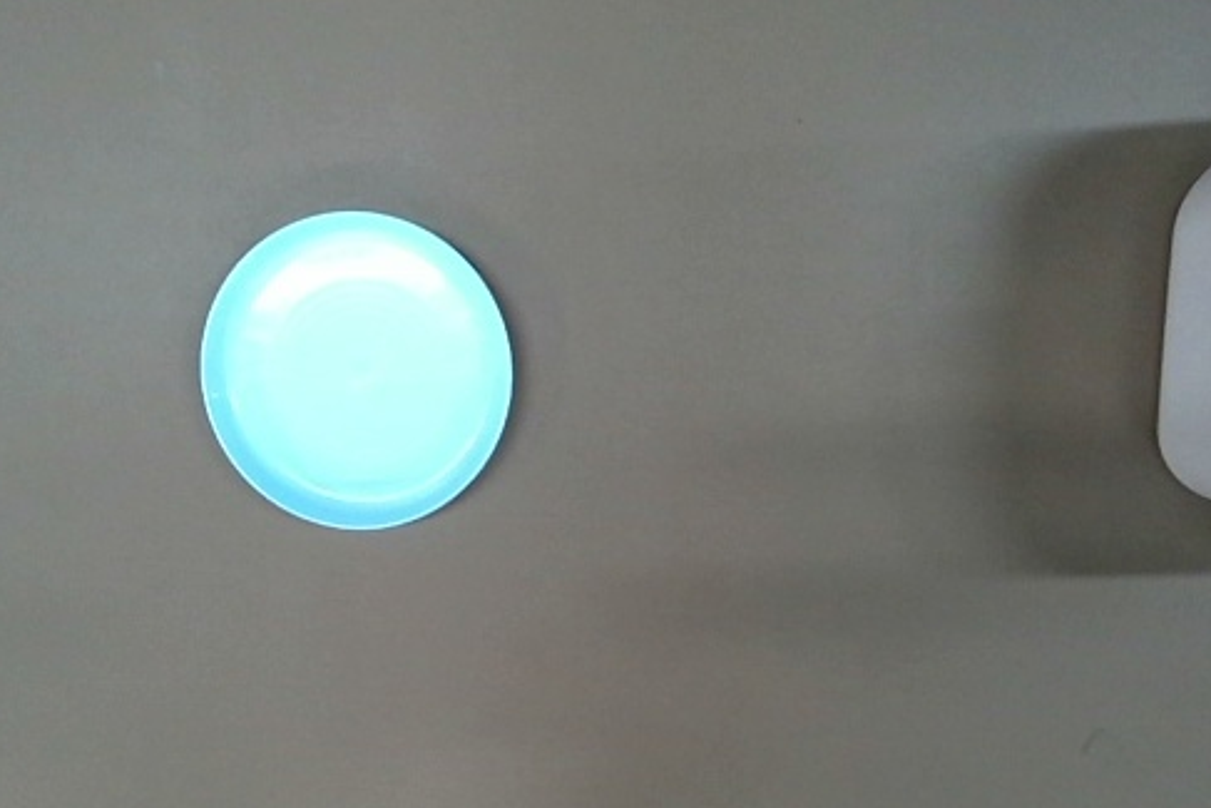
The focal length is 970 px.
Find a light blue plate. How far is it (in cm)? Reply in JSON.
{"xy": [351, 346], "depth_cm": 57.7}
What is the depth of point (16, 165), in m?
0.573
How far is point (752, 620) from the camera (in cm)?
60.0
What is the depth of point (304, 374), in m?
0.582
